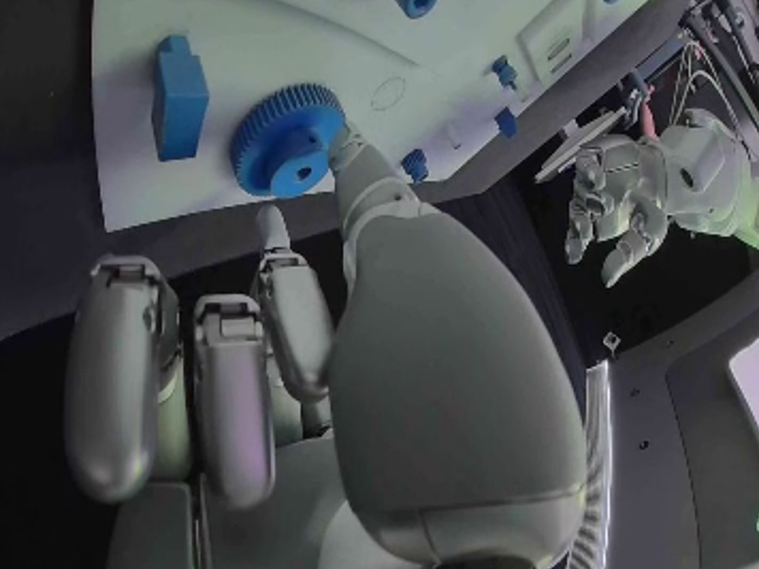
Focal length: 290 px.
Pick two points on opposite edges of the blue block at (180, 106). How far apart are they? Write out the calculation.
Physical span ≈ 3.2 cm
Edges: (180, 35), (180, 158)
Span in the image = 158 − 35 = 123 px
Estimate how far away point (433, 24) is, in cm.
10.7
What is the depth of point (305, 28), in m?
0.093
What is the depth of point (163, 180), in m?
0.118
